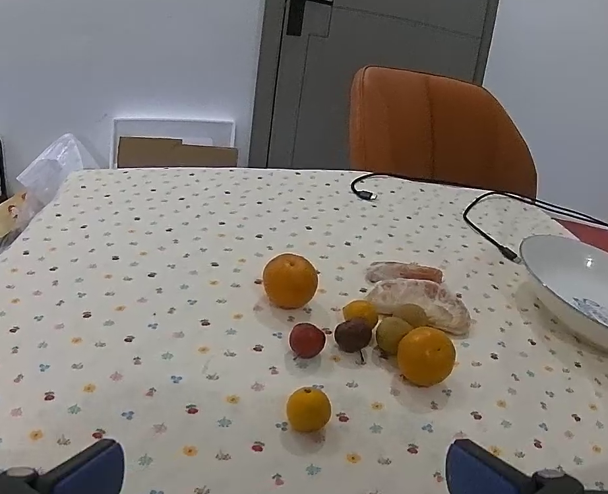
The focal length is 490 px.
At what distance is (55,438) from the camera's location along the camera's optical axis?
0.23 m

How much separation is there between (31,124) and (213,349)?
1.76 meters

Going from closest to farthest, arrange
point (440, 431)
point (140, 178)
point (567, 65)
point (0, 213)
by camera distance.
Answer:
point (440, 431) < point (140, 178) < point (567, 65) < point (0, 213)

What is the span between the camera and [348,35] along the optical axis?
5.660 feet

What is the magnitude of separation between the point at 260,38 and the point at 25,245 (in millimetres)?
1483

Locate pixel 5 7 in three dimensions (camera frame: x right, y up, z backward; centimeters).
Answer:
(-108.8, 95.7, -144.0)

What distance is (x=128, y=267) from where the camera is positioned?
15.88 inches

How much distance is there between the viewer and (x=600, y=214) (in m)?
1.21

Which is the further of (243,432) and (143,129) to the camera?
(143,129)

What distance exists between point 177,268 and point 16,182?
1718 millimetres

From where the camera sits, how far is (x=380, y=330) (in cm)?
33.8

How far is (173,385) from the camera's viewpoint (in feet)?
0.94

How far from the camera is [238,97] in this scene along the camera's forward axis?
1789 mm

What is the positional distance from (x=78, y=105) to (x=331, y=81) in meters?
0.96

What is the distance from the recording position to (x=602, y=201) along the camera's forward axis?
1208 mm

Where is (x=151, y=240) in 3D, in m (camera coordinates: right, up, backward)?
(-0.145, 0.009, -0.455)

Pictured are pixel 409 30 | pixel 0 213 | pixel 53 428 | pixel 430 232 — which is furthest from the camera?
pixel 409 30

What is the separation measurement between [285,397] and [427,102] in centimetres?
75.4

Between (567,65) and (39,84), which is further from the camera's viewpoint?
(39,84)

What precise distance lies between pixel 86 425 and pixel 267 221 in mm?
316

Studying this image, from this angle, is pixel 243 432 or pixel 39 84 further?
pixel 39 84

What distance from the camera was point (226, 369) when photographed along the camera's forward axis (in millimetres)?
306

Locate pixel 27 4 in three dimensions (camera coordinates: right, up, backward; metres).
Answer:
(-0.998, 0.954, -1.459)
